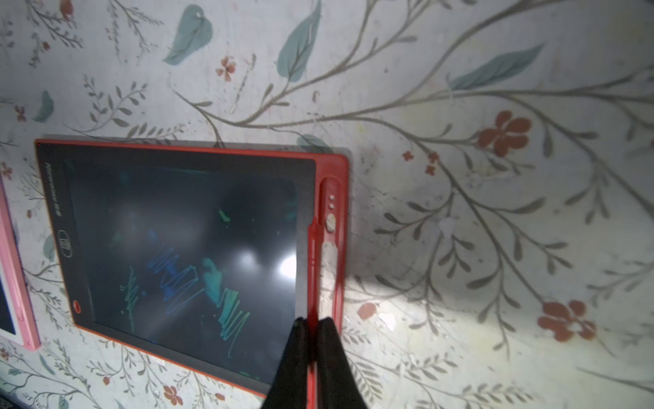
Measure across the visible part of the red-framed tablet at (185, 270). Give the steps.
Actual size ≈ 14.1 cm
Opposite edges: (181, 365), (192, 146)
Size in the image = √((192 − 181)² + (365 − 146)²) = 219 px
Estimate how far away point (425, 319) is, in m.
0.11
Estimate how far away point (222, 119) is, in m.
0.12
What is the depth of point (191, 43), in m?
0.12
